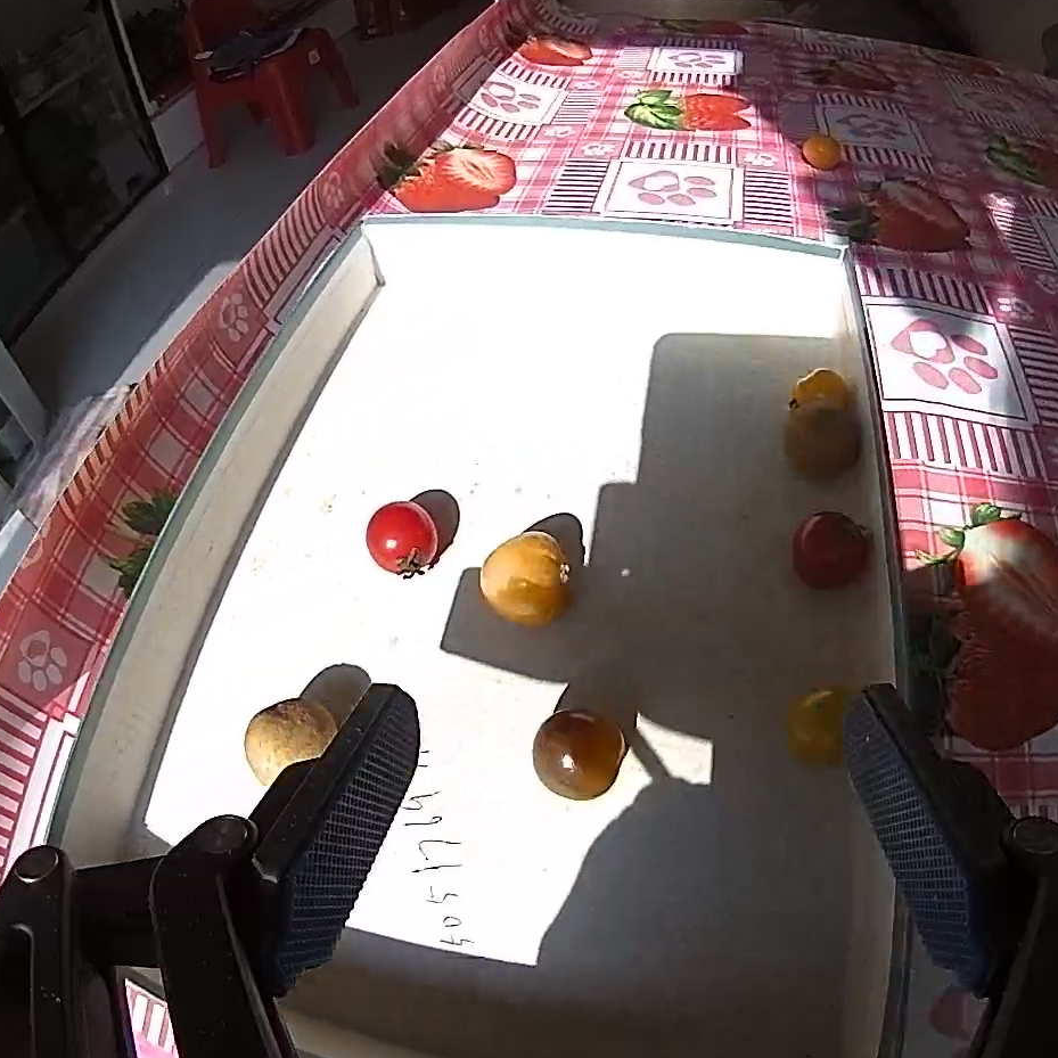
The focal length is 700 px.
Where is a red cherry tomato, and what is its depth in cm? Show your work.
Pixel: (399, 538)
Endpoints: (402, 502), (402, 574)
Size in the image = 574 - 502 = 72 px
Real size ~ 2.1 cm
Depth = focal length * real size / size in the image = 700 * 2.1 / 72 = 20.4 cm
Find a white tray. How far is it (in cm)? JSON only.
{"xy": [665, 954], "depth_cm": 14.4}
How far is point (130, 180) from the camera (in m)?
1.456
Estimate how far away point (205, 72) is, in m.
1.446
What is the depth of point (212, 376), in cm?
23.1
